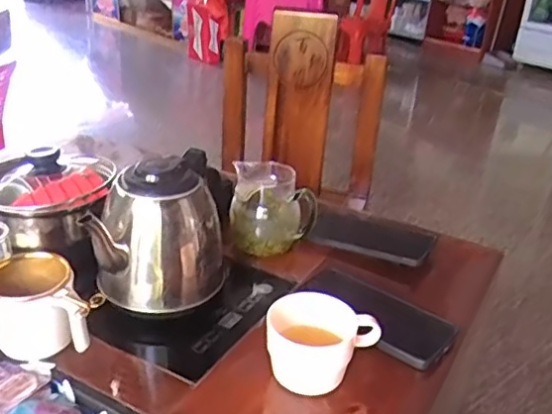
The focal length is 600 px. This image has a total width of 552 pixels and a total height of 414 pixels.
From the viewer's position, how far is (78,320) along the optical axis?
0.519 metres

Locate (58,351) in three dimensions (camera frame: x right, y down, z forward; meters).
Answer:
(-0.202, 0.134, 0.556)

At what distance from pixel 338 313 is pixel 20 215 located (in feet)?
1.196

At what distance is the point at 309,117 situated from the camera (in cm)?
151.3

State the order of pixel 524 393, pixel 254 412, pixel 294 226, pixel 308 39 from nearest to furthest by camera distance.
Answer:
1. pixel 254 412
2. pixel 294 226
3. pixel 308 39
4. pixel 524 393

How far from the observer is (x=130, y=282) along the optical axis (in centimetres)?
61.8

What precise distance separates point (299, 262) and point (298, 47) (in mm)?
928

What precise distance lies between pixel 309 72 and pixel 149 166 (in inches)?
41.74

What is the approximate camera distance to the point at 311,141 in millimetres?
1519

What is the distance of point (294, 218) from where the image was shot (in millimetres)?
755

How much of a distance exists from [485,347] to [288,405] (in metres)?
1.314

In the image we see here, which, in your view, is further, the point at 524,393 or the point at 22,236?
the point at 524,393

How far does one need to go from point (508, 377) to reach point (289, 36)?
3.629 feet

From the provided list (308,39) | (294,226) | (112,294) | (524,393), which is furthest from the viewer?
(524,393)

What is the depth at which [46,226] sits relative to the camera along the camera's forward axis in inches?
26.84

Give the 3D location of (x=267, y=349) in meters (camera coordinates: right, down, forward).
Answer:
(-0.008, 0.127, 0.538)

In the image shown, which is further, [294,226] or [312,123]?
[312,123]

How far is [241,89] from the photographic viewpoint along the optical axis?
158.4 centimetres

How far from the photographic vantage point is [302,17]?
1.454 meters

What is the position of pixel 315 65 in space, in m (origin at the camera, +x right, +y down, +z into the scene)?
(0.102, -0.363, 1.545)

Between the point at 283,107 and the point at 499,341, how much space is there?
3.080 ft

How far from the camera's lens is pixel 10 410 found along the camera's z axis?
0.481 metres

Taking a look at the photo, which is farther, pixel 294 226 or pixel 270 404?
pixel 294 226
